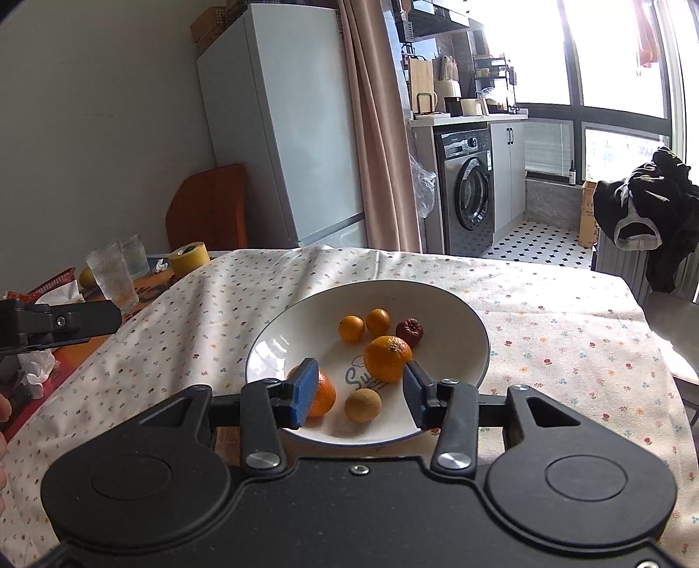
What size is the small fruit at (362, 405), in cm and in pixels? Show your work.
Physical span: about 2.8 cm
Edges: (349, 419), (376, 392)
Span in the image = sqrt((376 - 349)^2 + (419 - 392)^2) = 38 px
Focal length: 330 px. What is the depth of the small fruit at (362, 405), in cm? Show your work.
Distance from the camera = focal length * physical span / span in the image = 330 * 2.8 / 38 = 24.3 cm
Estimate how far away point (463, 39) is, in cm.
207.4
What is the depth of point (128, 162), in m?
1.014
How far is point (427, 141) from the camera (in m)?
1.451
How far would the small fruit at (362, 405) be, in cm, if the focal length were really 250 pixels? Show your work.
Distance from the camera = focal length * physical span / span in the image = 250 * 2.8 / 38 = 18.4 cm
